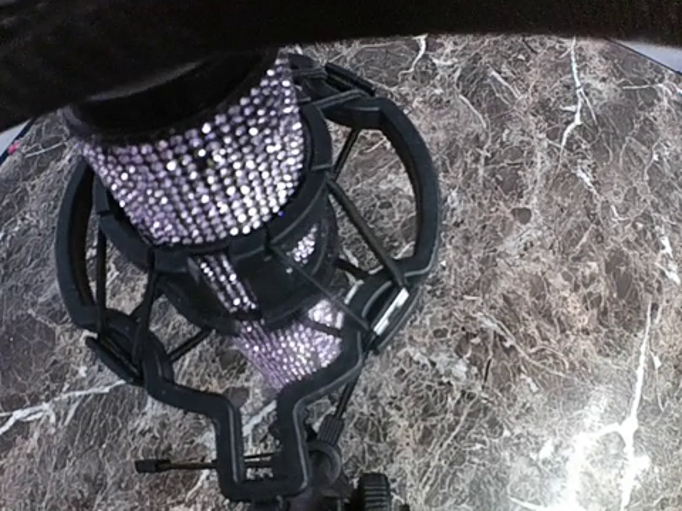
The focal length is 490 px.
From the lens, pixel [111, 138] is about 71 mm away.
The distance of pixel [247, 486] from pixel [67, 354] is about 284 mm.
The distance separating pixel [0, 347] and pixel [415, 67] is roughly 436 mm.
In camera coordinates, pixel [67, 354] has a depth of 311 mm.
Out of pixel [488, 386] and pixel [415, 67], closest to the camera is pixel [488, 386].
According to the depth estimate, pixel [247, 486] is 93 mm from the camera.
